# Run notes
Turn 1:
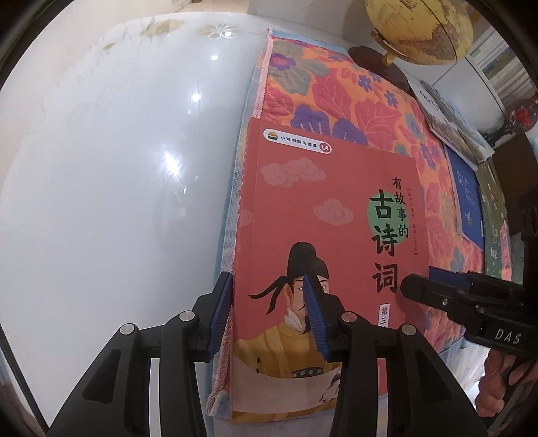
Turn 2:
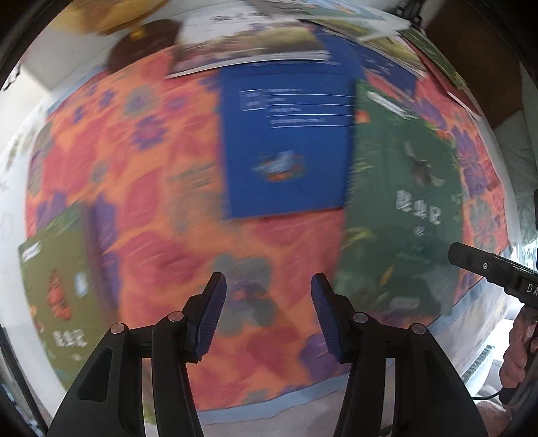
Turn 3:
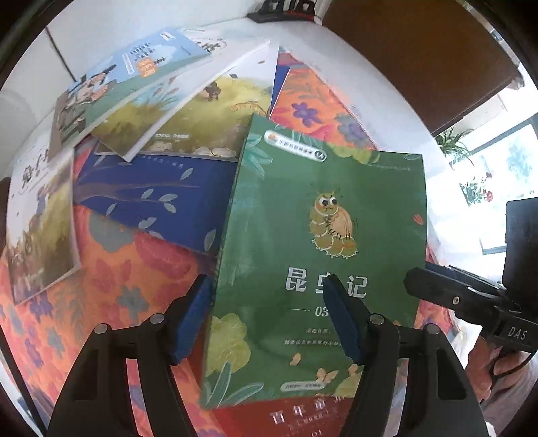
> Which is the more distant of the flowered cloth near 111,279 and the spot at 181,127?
the spot at 181,127
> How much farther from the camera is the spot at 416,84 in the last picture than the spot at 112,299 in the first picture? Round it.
9 cm
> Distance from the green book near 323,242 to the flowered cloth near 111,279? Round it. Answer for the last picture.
about 17 cm
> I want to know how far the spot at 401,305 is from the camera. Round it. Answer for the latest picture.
about 13 cm
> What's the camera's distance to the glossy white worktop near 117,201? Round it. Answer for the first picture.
about 12 cm
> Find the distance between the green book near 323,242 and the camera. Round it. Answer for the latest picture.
about 14 cm
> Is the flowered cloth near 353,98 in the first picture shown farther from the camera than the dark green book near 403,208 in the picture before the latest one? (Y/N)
Y
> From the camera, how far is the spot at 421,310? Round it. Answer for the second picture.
about 15 cm
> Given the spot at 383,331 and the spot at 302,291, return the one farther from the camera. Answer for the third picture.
the spot at 302,291
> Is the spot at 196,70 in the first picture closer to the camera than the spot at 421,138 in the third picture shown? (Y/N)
Y
